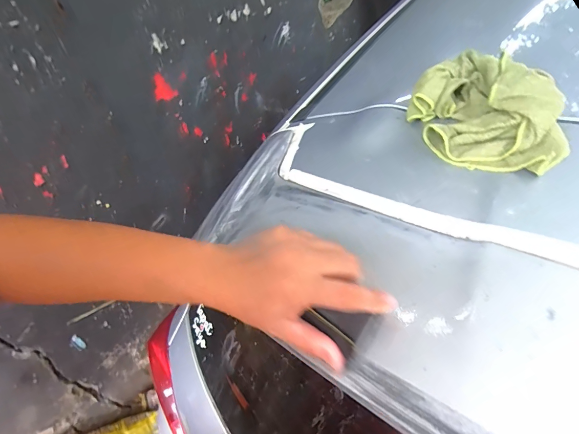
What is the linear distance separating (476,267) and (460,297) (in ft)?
0.112

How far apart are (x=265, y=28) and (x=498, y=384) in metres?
1.366

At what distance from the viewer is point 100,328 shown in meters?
1.210

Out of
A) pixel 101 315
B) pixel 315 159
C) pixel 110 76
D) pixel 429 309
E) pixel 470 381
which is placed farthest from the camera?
pixel 101 315

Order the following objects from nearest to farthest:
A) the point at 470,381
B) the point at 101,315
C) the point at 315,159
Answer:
the point at 470,381 < the point at 315,159 < the point at 101,315

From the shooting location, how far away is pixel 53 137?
0.883 metres

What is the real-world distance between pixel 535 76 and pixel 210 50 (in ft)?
3.364

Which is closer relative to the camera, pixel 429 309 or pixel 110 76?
pixel 429 309

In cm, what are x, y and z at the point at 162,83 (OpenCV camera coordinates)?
(-40.2, -41.9, 104.4)

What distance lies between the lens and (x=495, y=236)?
312 mm

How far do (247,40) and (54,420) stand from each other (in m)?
1.556

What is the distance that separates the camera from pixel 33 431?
111.8 centimetres

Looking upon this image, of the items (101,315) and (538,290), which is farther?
(101,315)

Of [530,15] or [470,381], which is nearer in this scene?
[470,381]

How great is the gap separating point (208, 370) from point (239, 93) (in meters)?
1.068

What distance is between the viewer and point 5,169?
784 mm

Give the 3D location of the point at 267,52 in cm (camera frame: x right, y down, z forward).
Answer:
(-9.0, -66.5, 134.7)

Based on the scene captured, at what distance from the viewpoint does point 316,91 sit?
2.140 feet

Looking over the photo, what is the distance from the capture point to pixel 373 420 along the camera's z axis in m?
0.377

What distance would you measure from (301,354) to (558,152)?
317 millimetres

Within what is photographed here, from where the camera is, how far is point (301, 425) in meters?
0.447

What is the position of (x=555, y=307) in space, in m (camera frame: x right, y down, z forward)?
(0.209, 0.071, 0.260)

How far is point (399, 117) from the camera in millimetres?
453
